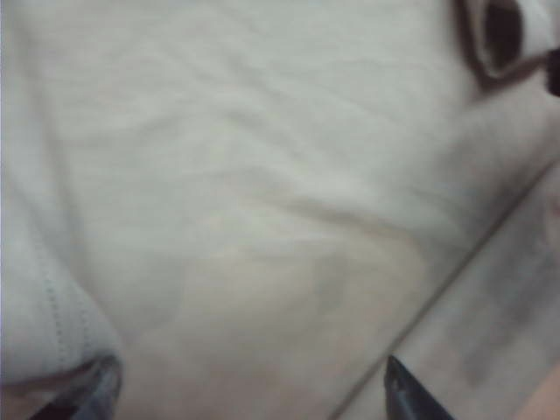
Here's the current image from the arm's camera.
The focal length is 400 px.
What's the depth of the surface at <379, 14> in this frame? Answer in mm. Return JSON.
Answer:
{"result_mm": 176}
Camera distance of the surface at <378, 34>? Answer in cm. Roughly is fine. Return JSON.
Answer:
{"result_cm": 18}
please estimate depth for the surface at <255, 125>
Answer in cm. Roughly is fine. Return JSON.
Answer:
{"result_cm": 15}
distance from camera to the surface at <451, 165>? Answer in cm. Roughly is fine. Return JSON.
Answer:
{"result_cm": 20}
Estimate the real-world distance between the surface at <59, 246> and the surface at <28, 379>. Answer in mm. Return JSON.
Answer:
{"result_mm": 41}
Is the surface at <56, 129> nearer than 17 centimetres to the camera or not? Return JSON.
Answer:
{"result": true}
